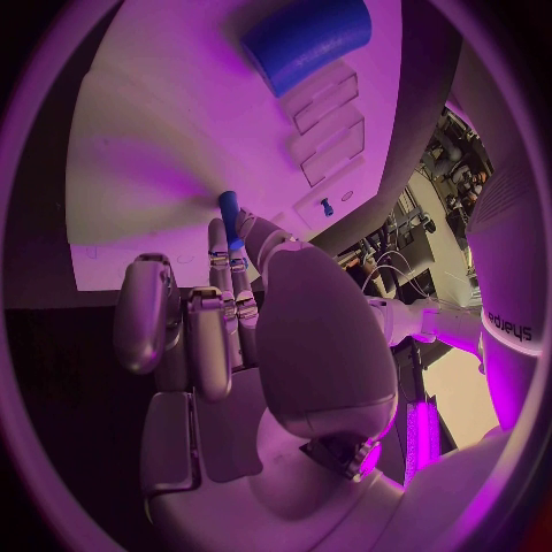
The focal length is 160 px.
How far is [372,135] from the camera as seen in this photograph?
0.426 ft

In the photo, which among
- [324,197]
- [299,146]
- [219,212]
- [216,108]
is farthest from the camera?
[324,197]

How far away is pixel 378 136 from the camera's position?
0.134 metres

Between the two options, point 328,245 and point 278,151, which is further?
point 328,245

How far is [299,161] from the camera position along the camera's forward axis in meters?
0.116

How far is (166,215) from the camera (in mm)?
117

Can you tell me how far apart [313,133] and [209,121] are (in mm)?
77

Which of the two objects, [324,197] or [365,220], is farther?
[365,220]

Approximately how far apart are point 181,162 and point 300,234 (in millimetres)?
226

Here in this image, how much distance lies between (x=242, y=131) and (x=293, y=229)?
0.574 ft

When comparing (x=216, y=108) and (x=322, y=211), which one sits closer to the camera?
(x=216, y=108)

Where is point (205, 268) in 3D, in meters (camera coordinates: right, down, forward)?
(-0.109, -0.009, 0.240)

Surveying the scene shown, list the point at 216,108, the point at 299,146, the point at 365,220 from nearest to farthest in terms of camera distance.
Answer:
1. the point at 216,108
2. the point at 299,146
3. the point at 365,220

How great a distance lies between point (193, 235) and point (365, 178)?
0.260 meters

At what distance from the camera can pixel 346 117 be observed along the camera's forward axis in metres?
0.089

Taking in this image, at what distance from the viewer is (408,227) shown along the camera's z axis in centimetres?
113.9

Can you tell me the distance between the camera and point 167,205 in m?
0.110

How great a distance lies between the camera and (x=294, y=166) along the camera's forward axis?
0.141 m

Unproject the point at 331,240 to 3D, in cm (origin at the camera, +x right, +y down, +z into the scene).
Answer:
(18.1, -8.3, 44.5)

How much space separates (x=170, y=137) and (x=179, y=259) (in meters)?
0.136

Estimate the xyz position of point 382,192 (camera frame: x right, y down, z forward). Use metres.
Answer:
(0.261, -0.156, 0.292)

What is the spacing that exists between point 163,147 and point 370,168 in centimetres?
26.0

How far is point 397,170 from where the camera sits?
227mm
